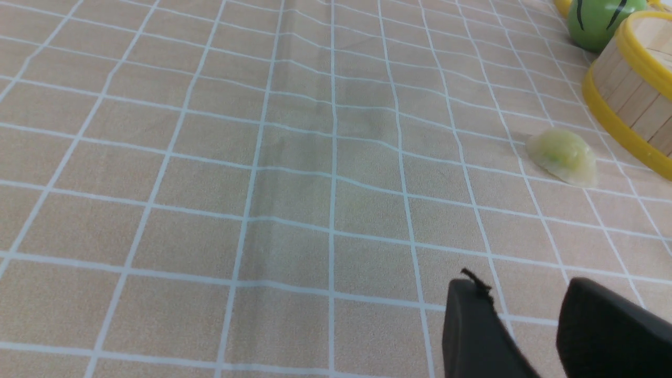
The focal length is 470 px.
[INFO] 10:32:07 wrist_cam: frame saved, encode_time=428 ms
Q: Work out how far the point at (245, 293) is from the camera's viewpoint. Measure in millimetres.
A: Around 222mm
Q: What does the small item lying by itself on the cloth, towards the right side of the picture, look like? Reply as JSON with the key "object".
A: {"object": "green and white dumpling"}
Q: Tell me if the steamer seen at (630, 90) is beyond 700mm from the camera. (Y/N)
A: N
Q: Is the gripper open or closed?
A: The gripper is open, with a gap showing between its two fingers.
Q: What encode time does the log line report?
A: The log line reports an encode time of 428 ms.
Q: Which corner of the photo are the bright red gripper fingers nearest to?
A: The gripper fingers are black, not bright red, and they are nearest the bottom right corner.
